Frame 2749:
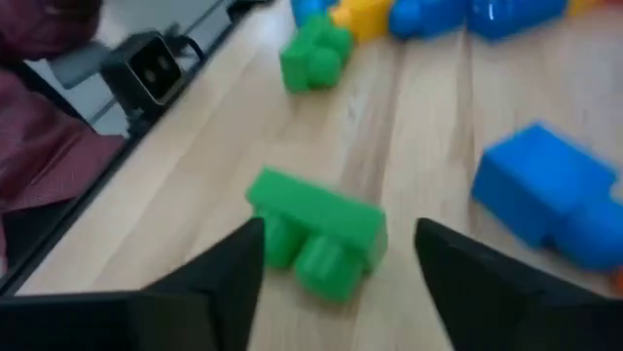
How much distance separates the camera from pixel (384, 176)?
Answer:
Roughly 7.0 in from the viewpoint.
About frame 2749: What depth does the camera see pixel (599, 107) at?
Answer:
About 7.0 in from the camera.
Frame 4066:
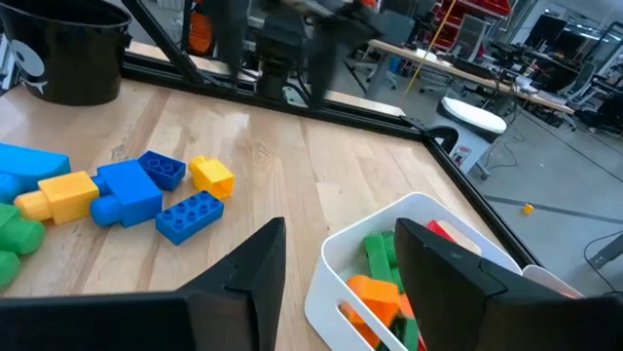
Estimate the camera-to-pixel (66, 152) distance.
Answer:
Approximately 14.2 in.
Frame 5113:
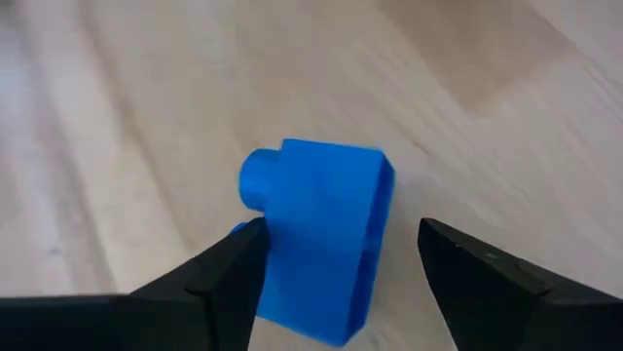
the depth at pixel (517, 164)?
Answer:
Estimated at 4.8 in.
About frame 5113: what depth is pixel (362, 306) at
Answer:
Around 4.2 in.
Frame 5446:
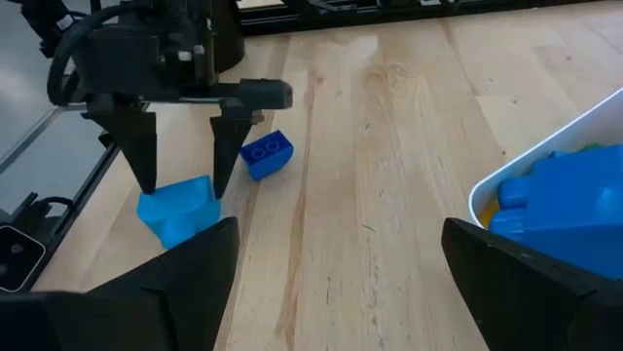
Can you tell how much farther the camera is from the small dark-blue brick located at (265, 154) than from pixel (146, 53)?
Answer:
It's 5.3 in deeper.
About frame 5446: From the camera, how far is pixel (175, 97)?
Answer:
Depth: 9.4 in.
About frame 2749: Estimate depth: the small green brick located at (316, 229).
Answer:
Close to 5.3 in.
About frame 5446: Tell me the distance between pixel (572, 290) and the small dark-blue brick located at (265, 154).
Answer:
It comes to 10.5 in.
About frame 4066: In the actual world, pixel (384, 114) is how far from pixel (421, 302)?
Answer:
Roughly 27.0 in in a straight line.
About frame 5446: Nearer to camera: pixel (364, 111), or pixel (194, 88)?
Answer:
I'd say pixel (194, 88).
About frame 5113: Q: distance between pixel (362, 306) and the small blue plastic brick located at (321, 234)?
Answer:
Just about 1.1 in.
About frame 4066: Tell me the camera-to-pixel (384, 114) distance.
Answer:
Depth: 28.9 in.
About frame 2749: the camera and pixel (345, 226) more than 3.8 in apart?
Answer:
yes
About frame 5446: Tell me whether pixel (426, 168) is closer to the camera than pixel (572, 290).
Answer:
no
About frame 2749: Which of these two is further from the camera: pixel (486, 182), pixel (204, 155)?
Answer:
Pixel (204, 155) is further away.
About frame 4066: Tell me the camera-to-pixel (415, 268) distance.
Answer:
Estimated at 3.5 in.
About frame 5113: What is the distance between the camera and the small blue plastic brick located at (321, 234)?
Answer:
It's 4.1 in away.
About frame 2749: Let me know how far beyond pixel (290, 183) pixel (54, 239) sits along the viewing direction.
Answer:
The gap is 1.9 in.
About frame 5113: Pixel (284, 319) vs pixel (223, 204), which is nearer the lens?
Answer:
Pixel (284, 319), I think.
